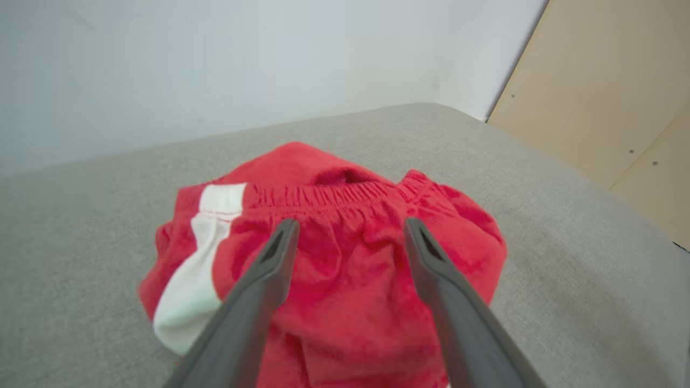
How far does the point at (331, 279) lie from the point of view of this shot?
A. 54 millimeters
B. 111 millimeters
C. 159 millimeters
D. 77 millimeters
B
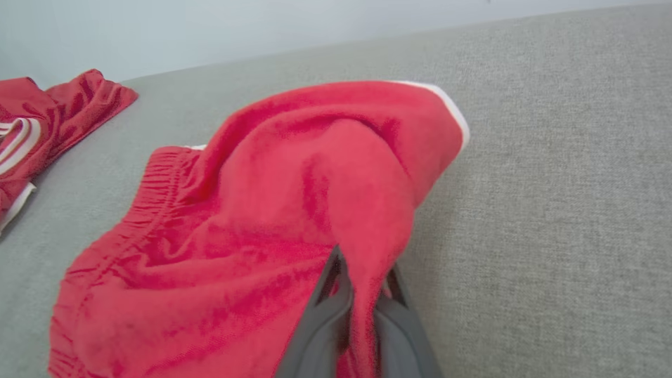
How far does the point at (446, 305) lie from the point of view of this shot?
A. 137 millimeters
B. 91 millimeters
A
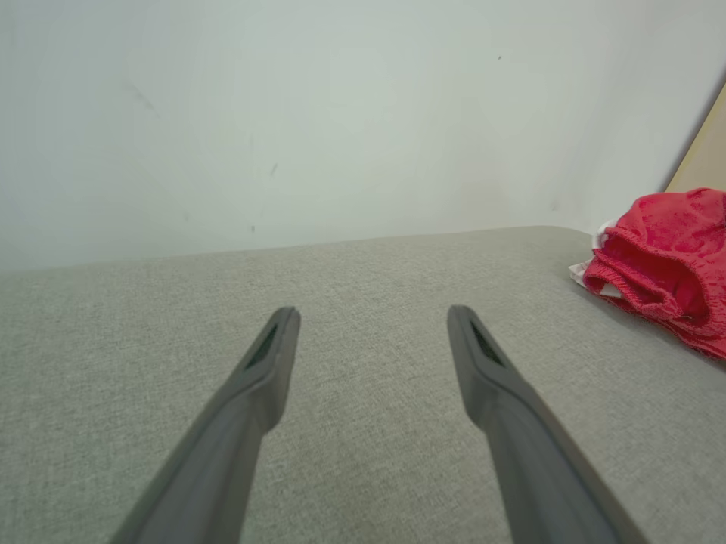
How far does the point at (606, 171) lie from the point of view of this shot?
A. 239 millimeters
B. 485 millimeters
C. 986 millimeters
C
